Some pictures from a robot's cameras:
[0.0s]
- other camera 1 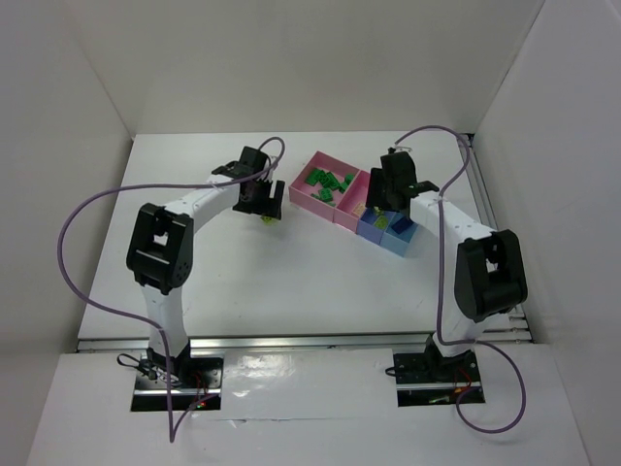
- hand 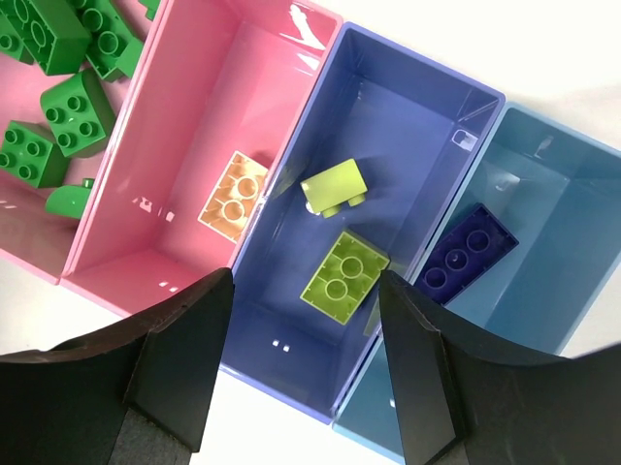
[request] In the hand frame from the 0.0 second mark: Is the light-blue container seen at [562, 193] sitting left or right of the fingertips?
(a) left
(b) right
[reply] (b) right
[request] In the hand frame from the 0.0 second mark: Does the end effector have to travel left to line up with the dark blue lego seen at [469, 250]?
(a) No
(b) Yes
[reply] (a) No
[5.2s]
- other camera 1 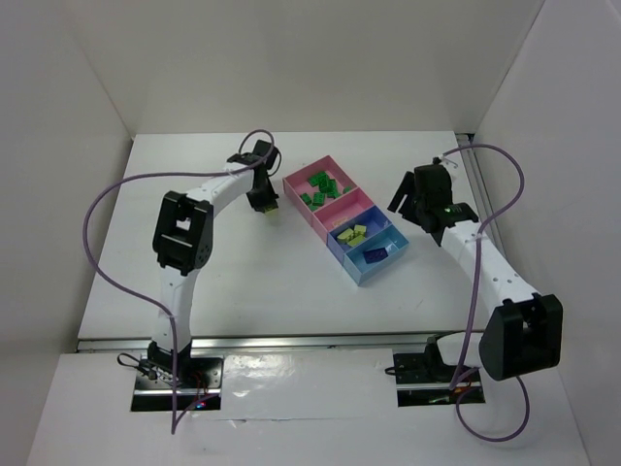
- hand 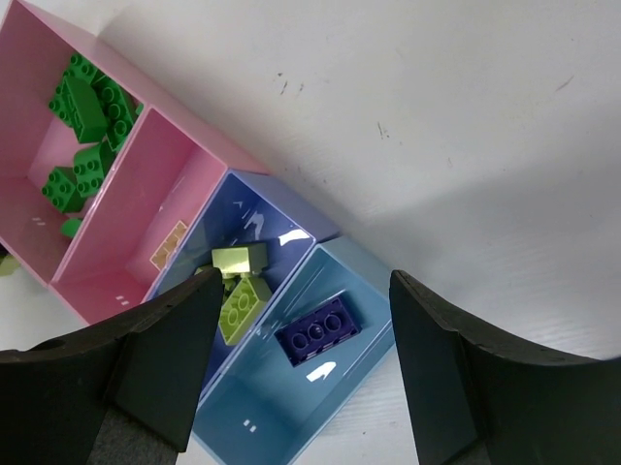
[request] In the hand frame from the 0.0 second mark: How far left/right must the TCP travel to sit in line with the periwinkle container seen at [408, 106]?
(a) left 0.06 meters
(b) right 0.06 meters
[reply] (b) right 0.06 meters
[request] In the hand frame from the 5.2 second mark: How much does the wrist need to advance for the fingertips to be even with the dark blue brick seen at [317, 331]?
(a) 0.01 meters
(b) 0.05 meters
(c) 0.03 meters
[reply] (b) 0.05 meters
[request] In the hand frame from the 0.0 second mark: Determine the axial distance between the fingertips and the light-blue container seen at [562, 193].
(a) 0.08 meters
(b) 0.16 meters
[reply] (a) 0.08 meters
